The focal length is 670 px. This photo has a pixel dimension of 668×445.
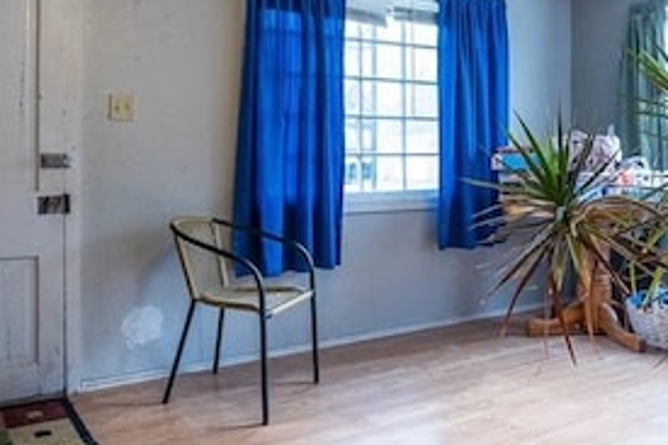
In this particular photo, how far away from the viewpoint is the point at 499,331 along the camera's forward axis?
4016 millimetres

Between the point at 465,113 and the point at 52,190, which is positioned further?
the point at 465,113

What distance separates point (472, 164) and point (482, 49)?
68 centimetres

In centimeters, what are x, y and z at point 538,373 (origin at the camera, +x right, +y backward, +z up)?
(95, -330, -70)

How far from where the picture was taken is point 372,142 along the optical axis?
378cm

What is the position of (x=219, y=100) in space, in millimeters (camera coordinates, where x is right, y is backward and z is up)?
(-556, -3188, 591)

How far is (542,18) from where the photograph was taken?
178 inches

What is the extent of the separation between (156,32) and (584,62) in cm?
299

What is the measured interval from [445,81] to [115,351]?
2287mm

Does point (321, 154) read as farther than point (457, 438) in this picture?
Yes

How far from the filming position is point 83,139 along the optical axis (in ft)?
9.31

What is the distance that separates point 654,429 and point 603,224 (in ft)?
5.07

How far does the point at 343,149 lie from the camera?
349 centimetres

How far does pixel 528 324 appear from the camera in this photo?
402 cm

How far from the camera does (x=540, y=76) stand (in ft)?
14.8

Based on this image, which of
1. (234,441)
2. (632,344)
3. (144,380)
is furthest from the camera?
(632,344)

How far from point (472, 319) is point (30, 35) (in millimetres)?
2937

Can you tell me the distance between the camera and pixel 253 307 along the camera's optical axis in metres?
2.66

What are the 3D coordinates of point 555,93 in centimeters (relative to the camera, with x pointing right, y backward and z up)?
(149, -462, 89)

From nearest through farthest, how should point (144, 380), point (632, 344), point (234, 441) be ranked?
1. point (234, 441)
2. point (144, 380)
3. point (632, 344)

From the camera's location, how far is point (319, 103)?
3362 mm

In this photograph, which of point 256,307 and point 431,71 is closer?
point 256,307

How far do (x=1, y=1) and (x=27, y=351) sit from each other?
143cm
